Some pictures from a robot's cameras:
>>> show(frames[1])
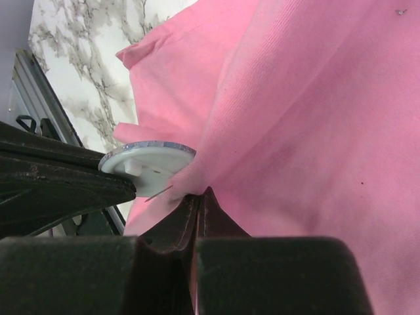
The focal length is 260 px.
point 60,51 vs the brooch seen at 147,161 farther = Point 60,51.
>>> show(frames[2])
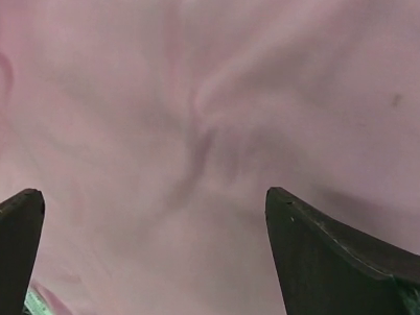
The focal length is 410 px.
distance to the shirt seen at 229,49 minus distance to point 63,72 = -5 cm.
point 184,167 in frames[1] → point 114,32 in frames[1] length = 26 cm.
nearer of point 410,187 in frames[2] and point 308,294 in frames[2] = Point 308,294 in frames[2].
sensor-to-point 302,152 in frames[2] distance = 17 cm.
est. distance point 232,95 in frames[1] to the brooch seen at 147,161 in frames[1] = 4 cm.
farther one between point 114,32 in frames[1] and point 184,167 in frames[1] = Point 114,32 in frames[1].
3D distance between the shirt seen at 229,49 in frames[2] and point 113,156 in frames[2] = 9 cm.
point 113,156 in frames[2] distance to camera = 22 cm.
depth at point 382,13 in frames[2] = 15 cm.
